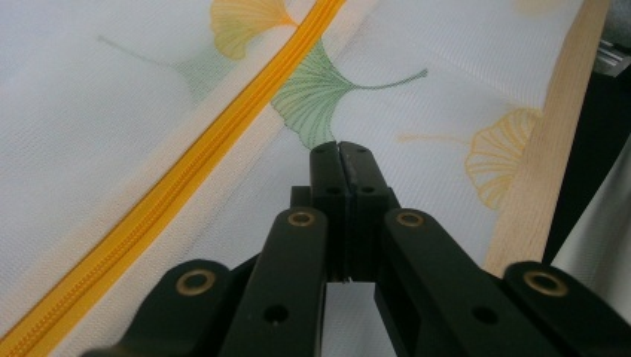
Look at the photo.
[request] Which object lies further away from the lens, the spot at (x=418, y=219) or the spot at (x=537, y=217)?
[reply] the spot at (x=537, y=217)
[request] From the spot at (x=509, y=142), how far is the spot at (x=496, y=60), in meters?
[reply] ~0.050 metres
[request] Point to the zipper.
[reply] (x=223, y=134)
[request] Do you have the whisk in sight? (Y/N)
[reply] N
